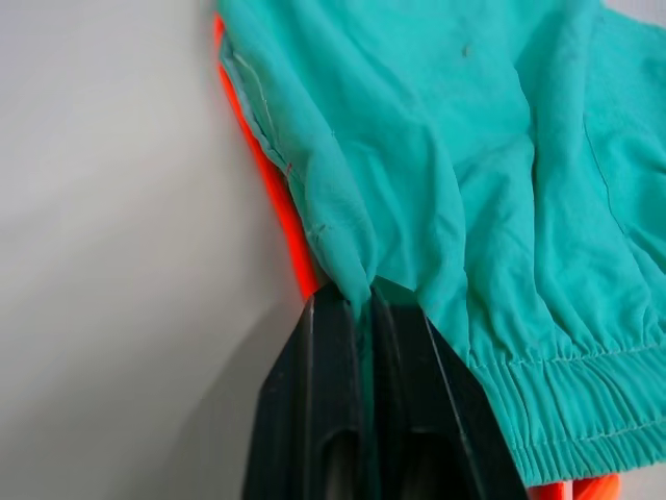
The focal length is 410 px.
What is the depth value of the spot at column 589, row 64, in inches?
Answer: 7 inches
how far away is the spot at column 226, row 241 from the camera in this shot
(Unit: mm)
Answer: 109 millimetres
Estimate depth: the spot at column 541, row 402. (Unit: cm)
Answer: 10 centimetres
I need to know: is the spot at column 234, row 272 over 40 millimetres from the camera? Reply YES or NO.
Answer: YES
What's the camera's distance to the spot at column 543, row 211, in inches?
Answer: 5 inches
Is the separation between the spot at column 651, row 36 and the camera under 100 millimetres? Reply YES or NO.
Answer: NO
